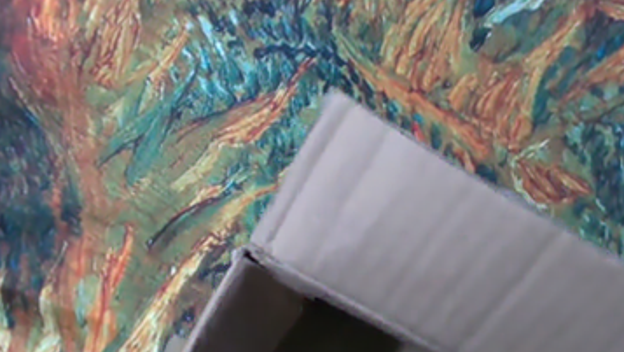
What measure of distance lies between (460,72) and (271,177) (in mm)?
107

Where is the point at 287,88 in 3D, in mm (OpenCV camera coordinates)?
(-12, -42, 383)

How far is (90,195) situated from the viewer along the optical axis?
14.40 inches

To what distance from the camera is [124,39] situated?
0.372m

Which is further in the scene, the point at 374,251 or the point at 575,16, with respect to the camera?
the point at 575,16

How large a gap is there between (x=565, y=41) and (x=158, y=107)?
0.203m

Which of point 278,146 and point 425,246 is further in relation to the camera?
point 278,146

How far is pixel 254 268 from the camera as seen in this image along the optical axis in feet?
0.733

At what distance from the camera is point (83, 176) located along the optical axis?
0.367 metres

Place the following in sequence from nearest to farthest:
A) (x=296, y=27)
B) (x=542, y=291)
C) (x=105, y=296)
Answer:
(x=542, y=291) < (x=105, y=296) < (x=296, y=27)

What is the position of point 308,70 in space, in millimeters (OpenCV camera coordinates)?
(-2, -51, 385)

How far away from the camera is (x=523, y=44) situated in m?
0.398

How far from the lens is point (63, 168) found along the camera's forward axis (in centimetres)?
36.6

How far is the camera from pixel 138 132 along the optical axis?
1.223ft

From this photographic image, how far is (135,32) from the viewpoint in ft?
1.226

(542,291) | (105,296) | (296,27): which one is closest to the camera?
(542,291)

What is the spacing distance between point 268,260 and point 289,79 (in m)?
0.172

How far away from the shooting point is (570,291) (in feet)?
0.699

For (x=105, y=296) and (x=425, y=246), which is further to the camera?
(x=105, y=296)

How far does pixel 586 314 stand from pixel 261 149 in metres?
0.197

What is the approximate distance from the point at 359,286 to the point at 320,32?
19.2 centimetres

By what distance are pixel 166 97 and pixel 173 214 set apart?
5.6 centimetres

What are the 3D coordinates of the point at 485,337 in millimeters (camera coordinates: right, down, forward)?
(49, 45, 224)
